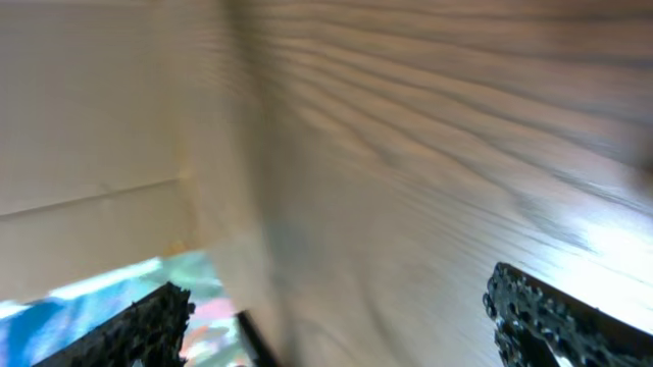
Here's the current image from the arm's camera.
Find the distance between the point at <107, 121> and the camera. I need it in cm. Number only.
69.6
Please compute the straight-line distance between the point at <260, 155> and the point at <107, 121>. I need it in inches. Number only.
20.9
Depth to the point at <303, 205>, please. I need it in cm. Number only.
29.3
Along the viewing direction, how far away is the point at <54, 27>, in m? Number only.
0.599
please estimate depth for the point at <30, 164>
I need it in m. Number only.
0.657
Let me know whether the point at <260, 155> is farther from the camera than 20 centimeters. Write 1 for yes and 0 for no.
1
